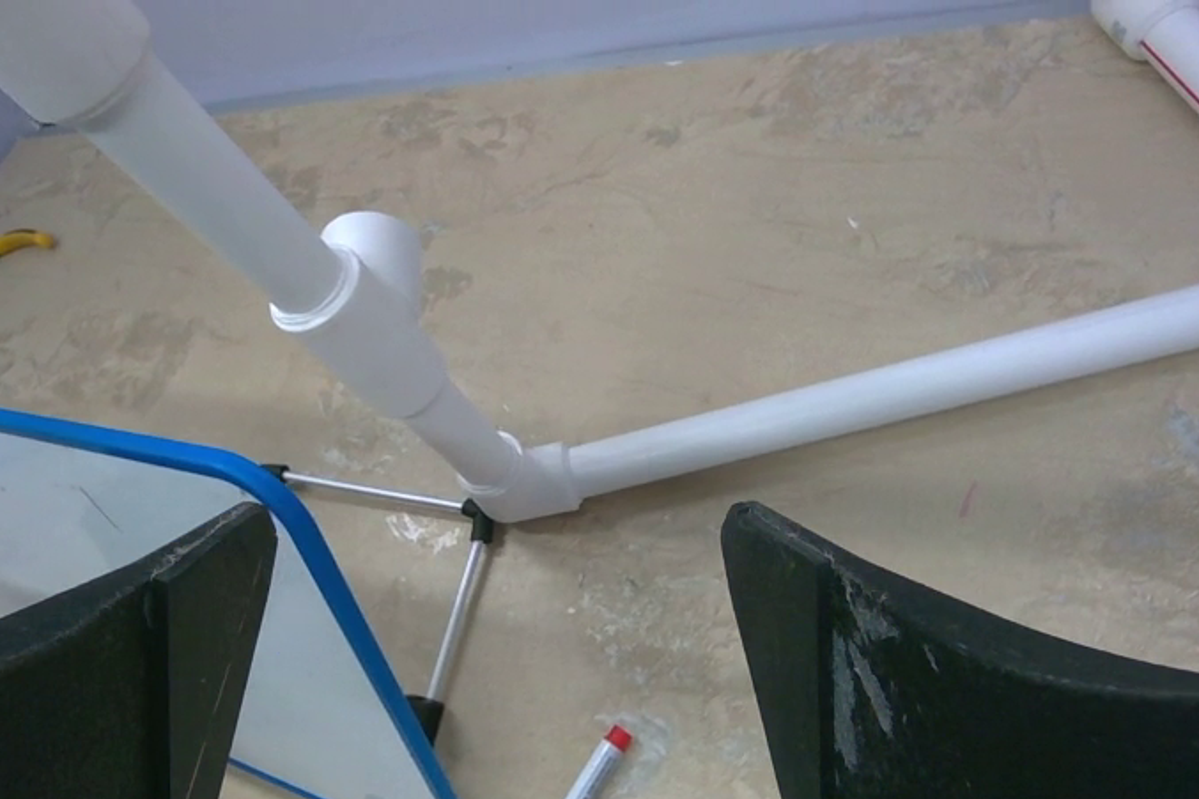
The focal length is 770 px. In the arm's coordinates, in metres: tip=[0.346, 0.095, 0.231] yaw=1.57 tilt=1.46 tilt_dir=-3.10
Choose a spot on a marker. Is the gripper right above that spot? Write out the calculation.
Marker: pixel (604, 760)
Spot straight below the gripper: (686, 793)
Error right in the picture ≈ -0.029 m
Error up in the picture ≈ 0.012 m
Picture right, in the arm's axes = (cos(yaw), sin(yaw)) = (cos(1.57), sin(1.57)) = (0.001, 1.000)
Picture up, in the arm's axes = (-sin(yaw), cos(yaw)) = (-1.000, 0.001)
Move = error right · picture right + error up · picture up = -0.029 · (0.001, 1.000) + 0.012 · (-1.000, 0.001) = (-0.012, -0.029) m
Target = tip + move = (0.346, 0.095) + (-0.012, -0.029) = (0.334, 0.066) m
Length of the move = √((-0.012)² + (-0.029)²) = 0.031 m
Lined up (within 0.02 m)? 0.031 ≥ 0.02, so no
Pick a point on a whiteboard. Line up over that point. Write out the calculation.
Whiteboard: pixel (25, 504)
Spot straight below the gripper: (686, 793)
Error right in the picture ≈ -0.174 m
Error up in the picture ≈ 0.064 m
Picture right, in the arm's axes = (cos(yaw), sin(yaw)) = (cos(1.57), sin(1.57)) = (0.001, 1.000)
Picture up, in the arm's axes = (-sin(yaw), cos(yaw)) = (-1.000, 0.001)
Move = error right · picture right + error up · picture up = -0.174 · (0.001, 1.000) + 0.064 · (-1.000, 0.001) = (-0.064, -0.174) m
Target = tip + move = (0.346, 0.095) + (-0.064, -0.174) = (0.282, -0.079) m
Length of the move = √((-0.064)² + (-0.174)²) = 0.185 m
Lined up before the move (within 0.02 m)? 0.185 ≥ 0.02, so no
